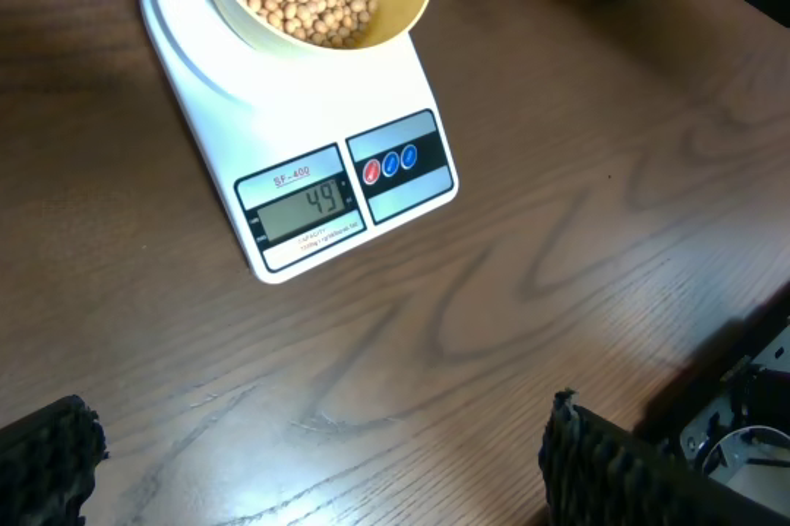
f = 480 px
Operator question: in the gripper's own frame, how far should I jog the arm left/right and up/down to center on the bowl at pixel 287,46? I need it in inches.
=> 0.7 to the left and 2.6 up
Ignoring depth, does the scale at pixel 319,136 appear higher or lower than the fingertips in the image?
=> higher
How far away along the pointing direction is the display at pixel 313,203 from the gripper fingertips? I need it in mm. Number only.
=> 192
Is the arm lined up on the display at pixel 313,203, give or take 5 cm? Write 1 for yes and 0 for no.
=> 1
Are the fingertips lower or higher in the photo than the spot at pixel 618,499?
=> higher
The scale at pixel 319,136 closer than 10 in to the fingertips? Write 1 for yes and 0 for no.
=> 1
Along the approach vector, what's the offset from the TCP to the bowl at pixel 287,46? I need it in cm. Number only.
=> 16.5
